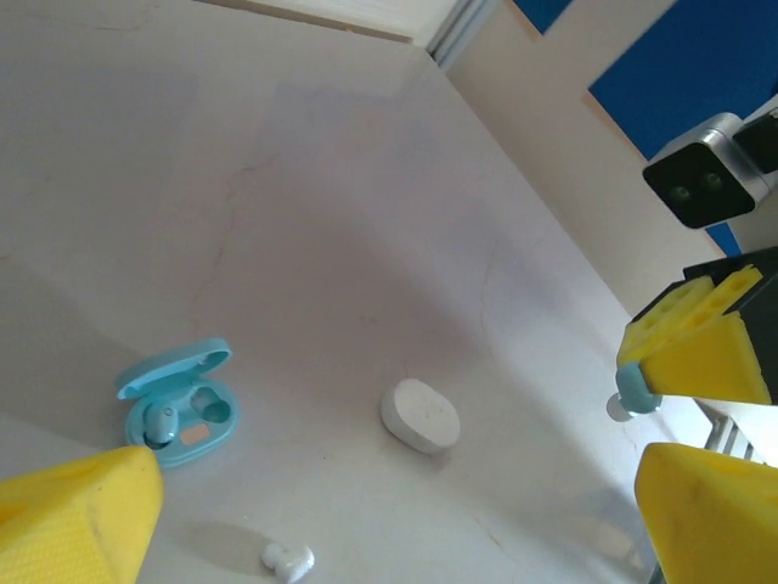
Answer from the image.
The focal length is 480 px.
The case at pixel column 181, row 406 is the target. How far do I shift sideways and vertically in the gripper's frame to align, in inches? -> 4.5 inches left and 3.8 inches down
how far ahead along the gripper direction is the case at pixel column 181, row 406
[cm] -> 13.5 centimeters
